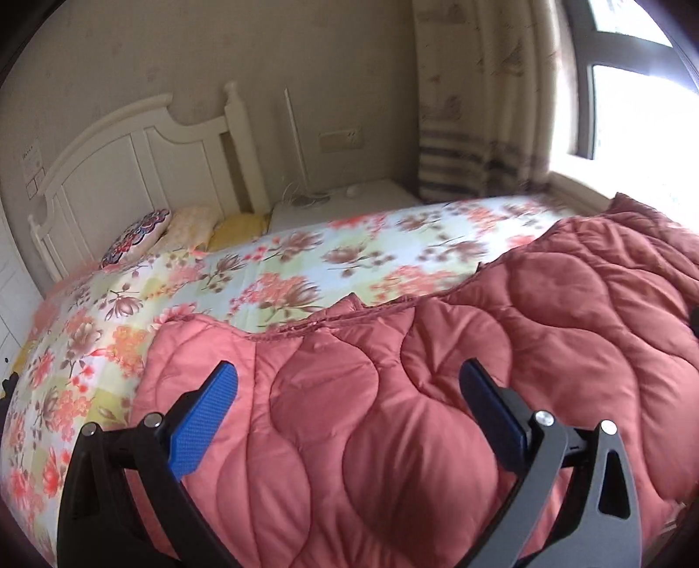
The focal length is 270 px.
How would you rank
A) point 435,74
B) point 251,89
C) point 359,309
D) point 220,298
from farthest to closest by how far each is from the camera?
point 251,89
point 435,74
point 220,298
point 359,309

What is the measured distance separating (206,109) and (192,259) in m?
0.780

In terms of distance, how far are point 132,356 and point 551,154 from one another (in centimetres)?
85.1

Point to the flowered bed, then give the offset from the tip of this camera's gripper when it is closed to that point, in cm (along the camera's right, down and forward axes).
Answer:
(284, 261), offset (-9.5, -7.4, 26.4)

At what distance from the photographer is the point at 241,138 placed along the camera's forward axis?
34.16 inches

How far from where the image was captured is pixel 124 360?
0.828ft

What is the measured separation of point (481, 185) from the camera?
70.5 centimetres

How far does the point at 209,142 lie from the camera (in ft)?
2.789

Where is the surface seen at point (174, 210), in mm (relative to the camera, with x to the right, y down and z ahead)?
(-739, -329, 944)

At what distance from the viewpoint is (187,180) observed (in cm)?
91.4

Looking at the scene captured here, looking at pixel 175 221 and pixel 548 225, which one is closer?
pixel 548 225

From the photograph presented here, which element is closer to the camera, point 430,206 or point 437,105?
point 430,206

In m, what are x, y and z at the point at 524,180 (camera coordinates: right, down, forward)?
(0.411, -0.250, 0.494)

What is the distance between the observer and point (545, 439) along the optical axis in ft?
0.171

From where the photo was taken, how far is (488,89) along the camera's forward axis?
500 mm

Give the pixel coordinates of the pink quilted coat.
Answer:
(393, 414)

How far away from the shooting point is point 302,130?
936 mm

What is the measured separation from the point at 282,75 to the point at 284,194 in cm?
51.4

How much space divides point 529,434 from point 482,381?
3.2 centimetres
